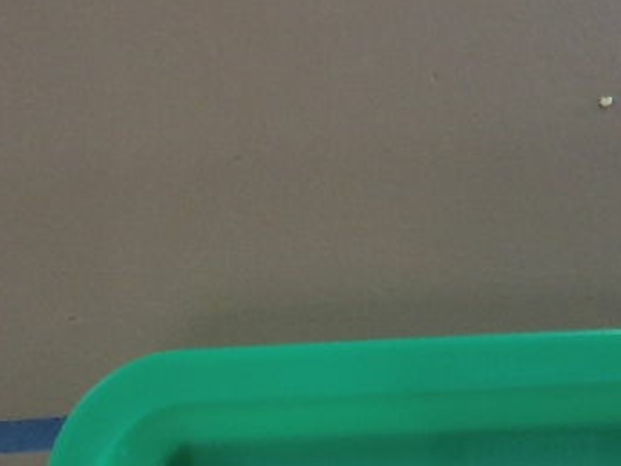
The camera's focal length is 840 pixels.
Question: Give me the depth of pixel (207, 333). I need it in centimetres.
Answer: 23.3 cm.

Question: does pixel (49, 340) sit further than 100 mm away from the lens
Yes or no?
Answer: Yes.

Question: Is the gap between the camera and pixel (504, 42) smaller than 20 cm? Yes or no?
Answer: No.

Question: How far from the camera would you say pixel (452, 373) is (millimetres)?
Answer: 207 mm.

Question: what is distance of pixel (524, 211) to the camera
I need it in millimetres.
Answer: 243 mm.

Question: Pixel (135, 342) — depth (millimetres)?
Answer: 233 mm.

